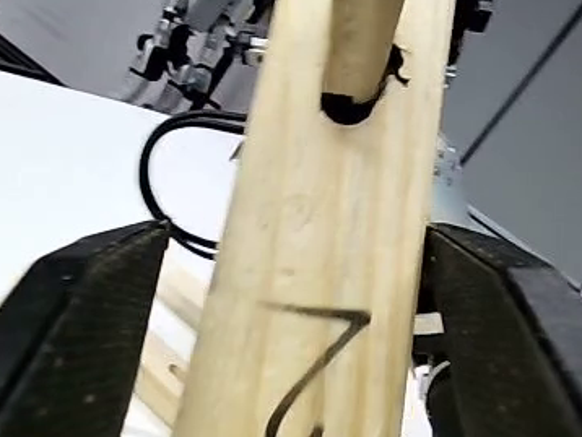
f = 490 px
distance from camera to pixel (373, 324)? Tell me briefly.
Roughly 8.4 centimeters from the viewpoint.
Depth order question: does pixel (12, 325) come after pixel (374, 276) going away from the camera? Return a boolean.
false
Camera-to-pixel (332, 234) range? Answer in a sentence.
It's 9.1 centimeters away.
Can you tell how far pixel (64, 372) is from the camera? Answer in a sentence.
It's roughly 6.5 centimeters from the lens.
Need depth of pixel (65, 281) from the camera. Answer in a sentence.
I'd estimate 7.1 centimeters.
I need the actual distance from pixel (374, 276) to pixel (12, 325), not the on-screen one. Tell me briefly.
Straight line: 5.5 centimeters.
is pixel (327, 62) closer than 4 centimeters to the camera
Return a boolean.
false
